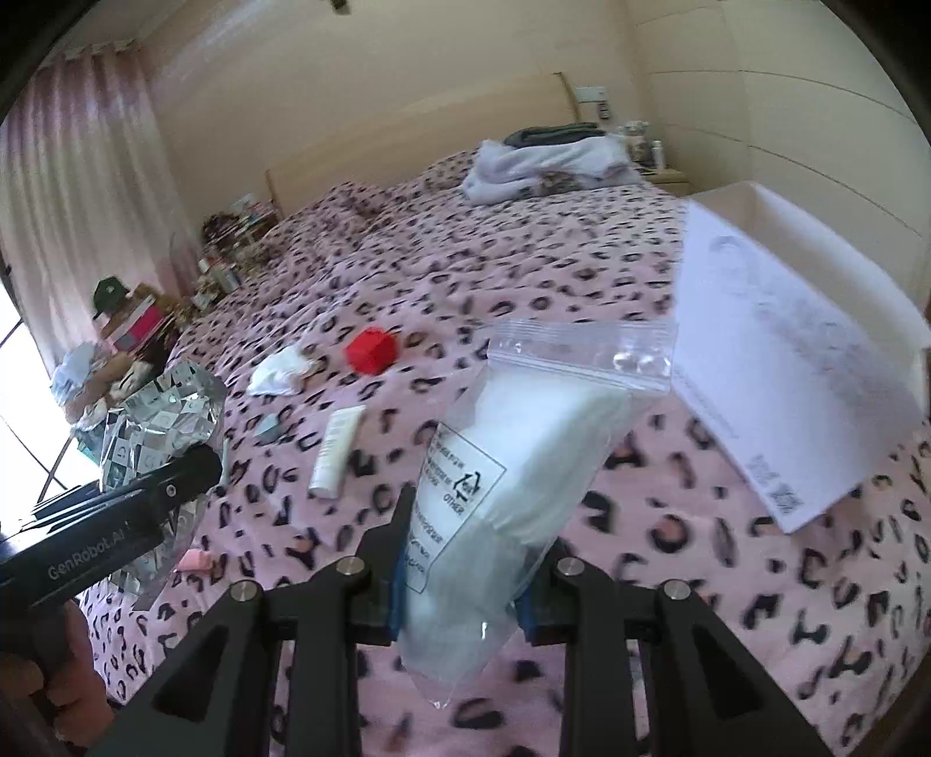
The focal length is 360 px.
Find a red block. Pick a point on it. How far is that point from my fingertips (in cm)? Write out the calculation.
Where the fingertips would meet: at (461, 501), depth ≈ 12.9 cm
Red block: at (373, 350), depth ≈ 44.1 cm
Ahead = object depth − fingertip depth = 44.1 − 12.9 = 31.2 cm
Right of the fingertips ≈ -10.9 cm
Down from the fingertips ≈ -10.1 cm
Straight-line distance = √(ahead² + right² + down²) = √(31.2² + (-10.9)² + (-10.1)²) = 34.6 cm
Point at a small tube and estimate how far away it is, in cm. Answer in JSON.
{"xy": [344, 421], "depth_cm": 37.0}
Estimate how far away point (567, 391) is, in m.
0.086
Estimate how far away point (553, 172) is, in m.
0.830
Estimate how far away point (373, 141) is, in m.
1.381
